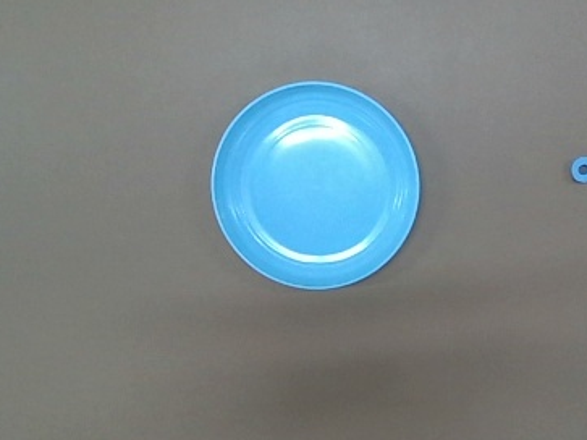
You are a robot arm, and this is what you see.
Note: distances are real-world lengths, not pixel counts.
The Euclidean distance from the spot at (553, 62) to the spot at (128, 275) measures 471 mm.
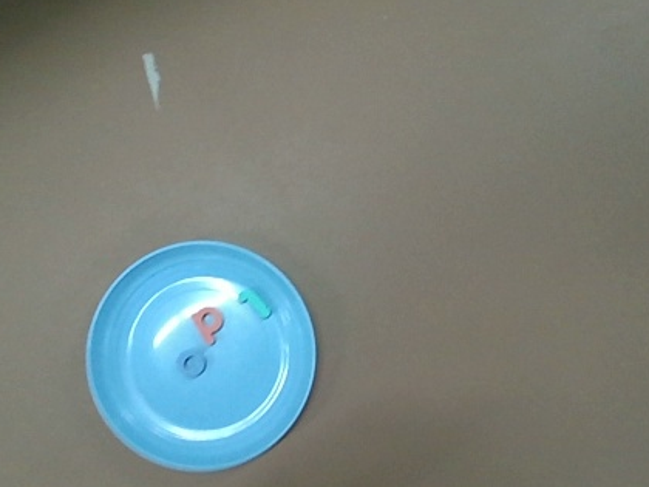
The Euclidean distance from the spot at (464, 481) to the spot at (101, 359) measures 341 mm.
